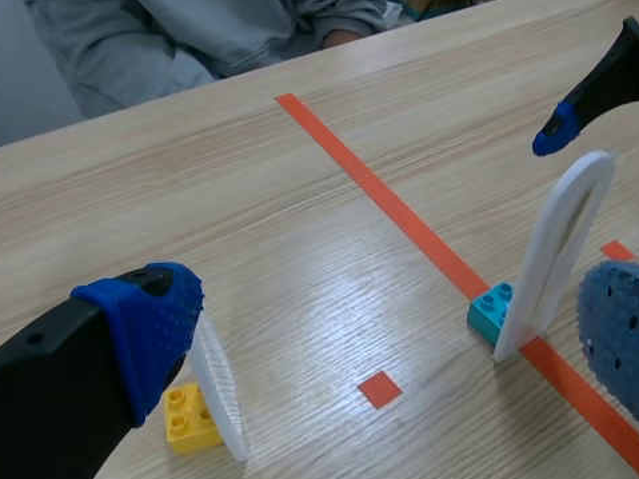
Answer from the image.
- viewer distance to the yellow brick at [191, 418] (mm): 288
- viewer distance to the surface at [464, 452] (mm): 284
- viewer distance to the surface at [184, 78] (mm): 743
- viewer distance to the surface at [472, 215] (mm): 415
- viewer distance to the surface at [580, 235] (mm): 271
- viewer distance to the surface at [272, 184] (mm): 450
